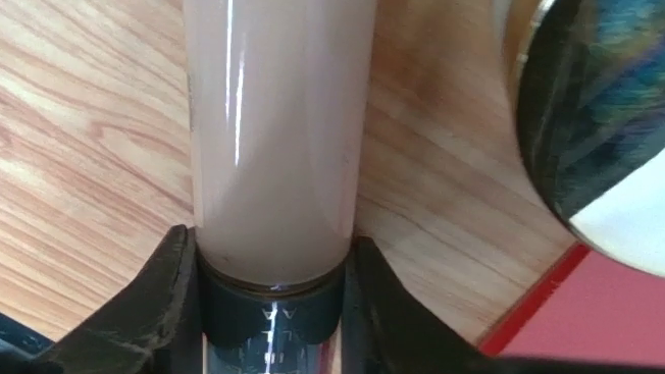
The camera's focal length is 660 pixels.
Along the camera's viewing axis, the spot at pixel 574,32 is 7 cm out.
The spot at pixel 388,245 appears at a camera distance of 15 cm.
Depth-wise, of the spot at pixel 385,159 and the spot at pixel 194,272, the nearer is the spot at pixel 194,272.
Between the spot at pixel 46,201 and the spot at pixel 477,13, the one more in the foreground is the spot at pixel 477,13.
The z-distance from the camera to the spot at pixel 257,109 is 10 cm.
